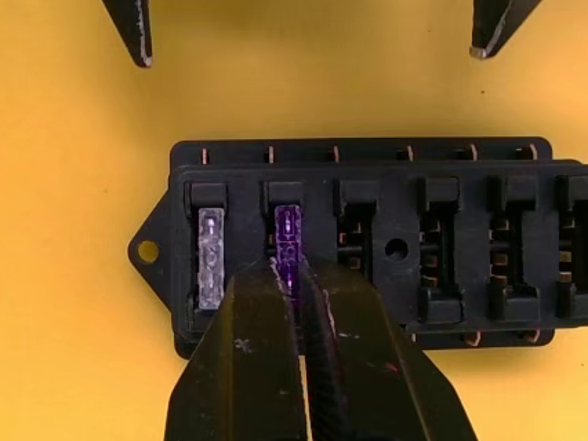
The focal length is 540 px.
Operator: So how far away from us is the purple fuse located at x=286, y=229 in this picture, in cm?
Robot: 10.8 centimetres
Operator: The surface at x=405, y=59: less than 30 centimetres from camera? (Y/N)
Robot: Y
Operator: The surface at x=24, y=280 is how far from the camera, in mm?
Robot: 121 millimetres
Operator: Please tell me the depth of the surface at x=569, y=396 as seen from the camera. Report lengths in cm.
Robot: 14.2 centimetres
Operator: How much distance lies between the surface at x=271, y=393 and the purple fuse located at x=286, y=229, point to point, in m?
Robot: 0.050 metres
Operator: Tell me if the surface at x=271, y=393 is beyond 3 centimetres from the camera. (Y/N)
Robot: Y
